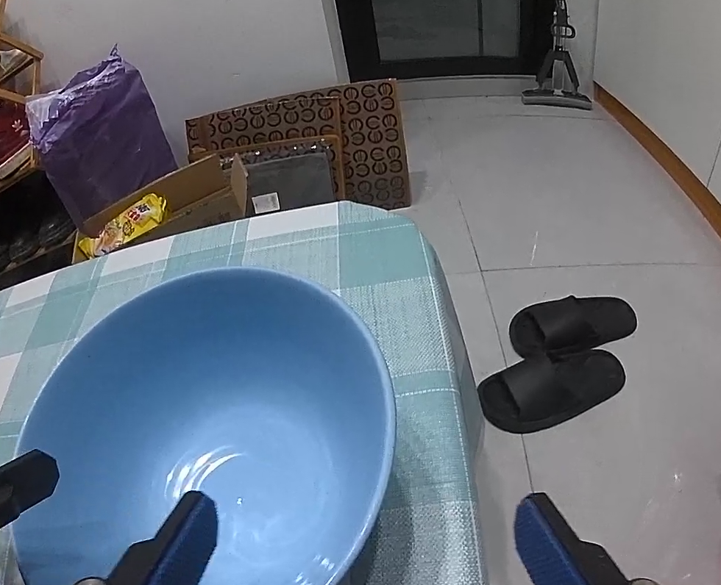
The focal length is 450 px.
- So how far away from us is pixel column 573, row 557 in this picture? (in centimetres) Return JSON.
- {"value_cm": 7.3}
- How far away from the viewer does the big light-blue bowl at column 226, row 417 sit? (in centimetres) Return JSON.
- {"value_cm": 23.2}
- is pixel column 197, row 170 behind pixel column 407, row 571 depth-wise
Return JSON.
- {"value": true}
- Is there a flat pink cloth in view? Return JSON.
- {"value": false}
